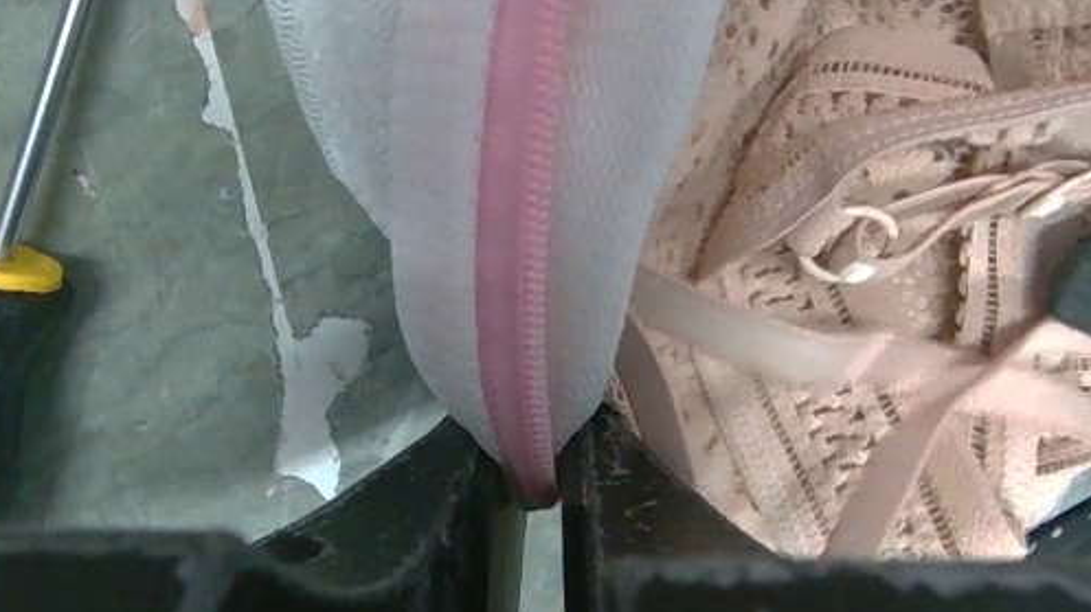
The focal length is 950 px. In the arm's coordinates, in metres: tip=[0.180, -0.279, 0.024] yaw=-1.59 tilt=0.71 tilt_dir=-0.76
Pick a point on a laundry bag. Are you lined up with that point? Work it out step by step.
Laundry bag: pixel (534, 58)
Spot straight below the gripper: (506, 338)
Gap right in the picture ≈ -0.022 m (as if seen from straight overhead; perspective puts the point's pixel right of the landing spot)
Gap up in the picture ≈ 0.057 m
Picture right, in the arm's axes = (cos(yaw), sin(yaw)) = (cos(-1.59), sin(-1.59)) = (-0.019, -1.000)
Picture up, in the arm's axes = (-sin(yaw), cos(yaw)) = (1.000, -0.019)
Move = gap right · picture right + gap up · picture up = -0.022 · (-0.019, -1.000) + 0.057 · (1.000, -0.019) = (0.057, 0.021) m
New position = tip + move = (0.180, -0.279) + (0.057, 0.021) = (0.237, -0.258) m
Length of the move = √(0.057² + 0.021²) = 0.061 m
Lined up (within 0.02 m)? 0.061 ≥ 0.02, so no
